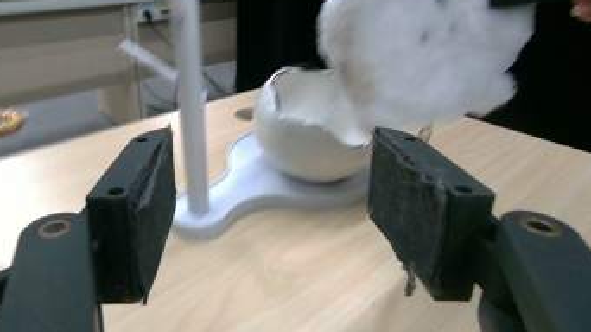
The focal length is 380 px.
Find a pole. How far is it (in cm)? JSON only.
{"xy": [185, 51], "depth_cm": 27.3}
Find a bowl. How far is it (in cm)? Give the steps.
Pixel: (303, 137)
Endpoints: (276, 72), (337, 180)
Size in the image = sqrt((337 - 276)^2 + (180 - 72)^2) = 124 px
Actual size ≈ 11.9 cm
Depth = focal length * actual size / size in the image = 380 * 11.9 / 124 = 36.5 cm
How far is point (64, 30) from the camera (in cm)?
140.4
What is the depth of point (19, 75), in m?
1.359
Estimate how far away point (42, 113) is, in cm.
209.8
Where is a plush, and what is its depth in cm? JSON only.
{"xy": [424, 25], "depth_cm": 20.2}
